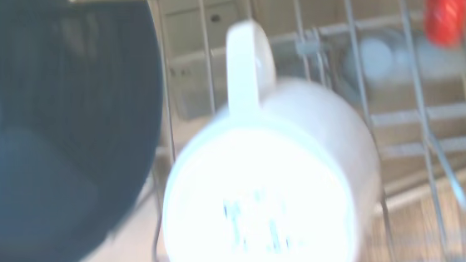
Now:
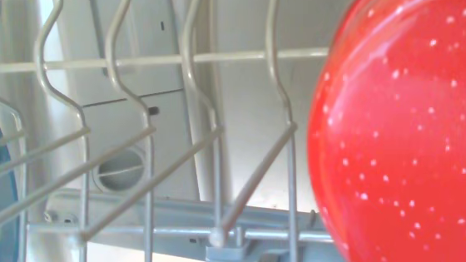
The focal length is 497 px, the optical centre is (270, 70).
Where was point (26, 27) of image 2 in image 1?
out of view
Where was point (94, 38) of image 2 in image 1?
out of view
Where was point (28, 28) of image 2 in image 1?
out of view
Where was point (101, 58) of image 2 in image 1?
out of view
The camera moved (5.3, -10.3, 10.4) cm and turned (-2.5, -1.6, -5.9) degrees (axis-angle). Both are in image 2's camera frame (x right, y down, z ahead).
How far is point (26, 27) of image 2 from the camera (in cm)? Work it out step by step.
Same point in image 1: out of view, so can't triangulate
Depth by eye ~ 35.0 cm
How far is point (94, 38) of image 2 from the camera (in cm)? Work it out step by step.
Same point in image 1: out of view, so can't triangulate
Depth by eye ~ 35.1 cm
